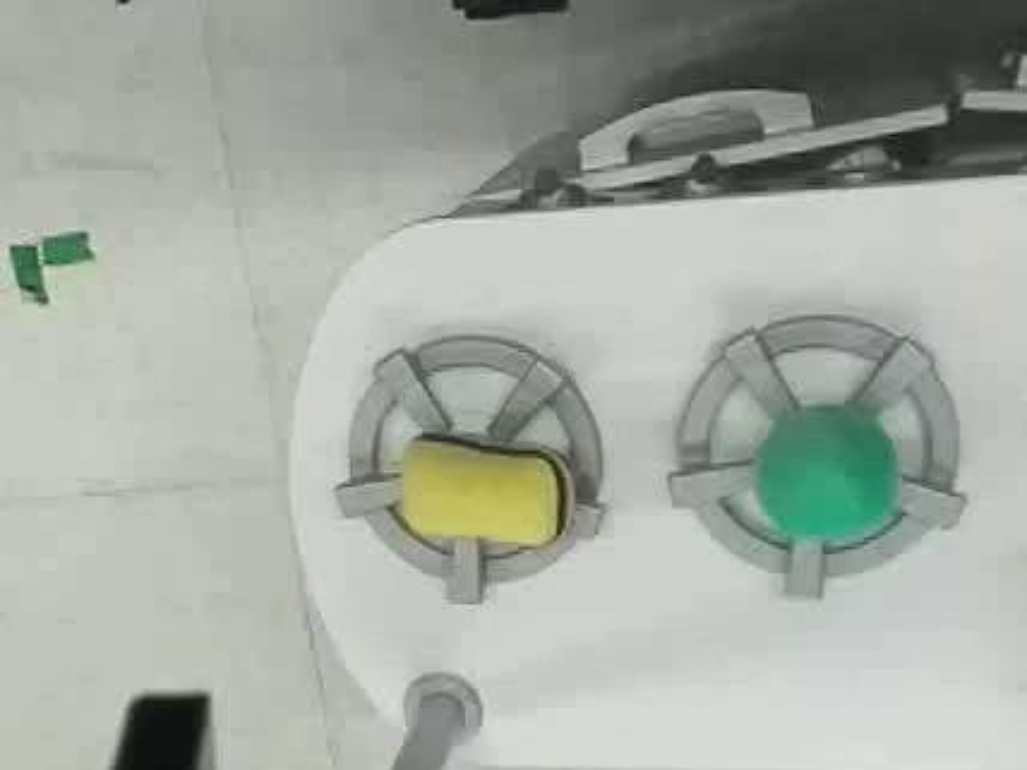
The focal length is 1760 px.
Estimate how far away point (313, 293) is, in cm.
140.3
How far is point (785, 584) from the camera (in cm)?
88.6
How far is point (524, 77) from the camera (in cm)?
130.4
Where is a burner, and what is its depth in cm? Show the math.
Location: (817, 349)
Edges: (691, 508), (938, 384)
Span in pixels = sqrt((938 - 691)^2 + (508 - 384)^2) = 276 px
Actual span: about 13.3 cm
Depth = focal length * actual span / span in pixels = 1760 * 13.3 / 276 = 84.8 cm
